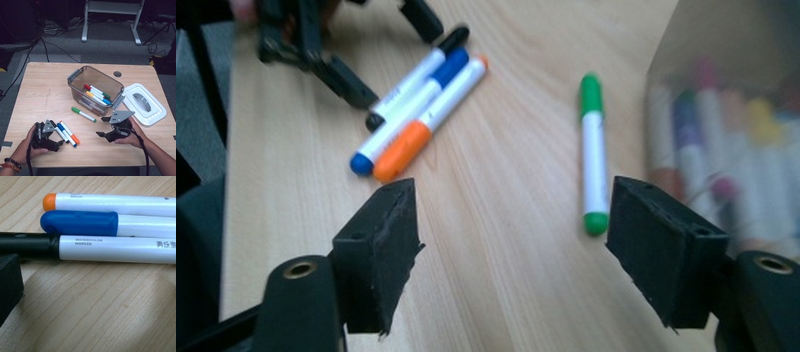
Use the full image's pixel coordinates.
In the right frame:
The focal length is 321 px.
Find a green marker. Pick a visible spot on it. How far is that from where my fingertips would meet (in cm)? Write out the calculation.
Where the fingertips would meet: pixel (512, 194), depth ≈ 11.2 cm
Green marker: pixel (594, 150), depth ≈ 20.8 cm
Forward = object depth − fingertip depth = 20.8 − 11.2 = 9.6 cm
Right of the fingertips ≈ 6.1 cm
Down from the fingertips ≈ -2.3 cm
Total distance = √(forward² + right² + down²) = √(9.6² + 6.1² + (-2.3)²) = 11.6 cm
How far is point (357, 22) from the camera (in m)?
0.30
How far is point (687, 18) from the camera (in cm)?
20.5
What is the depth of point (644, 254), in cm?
8.3
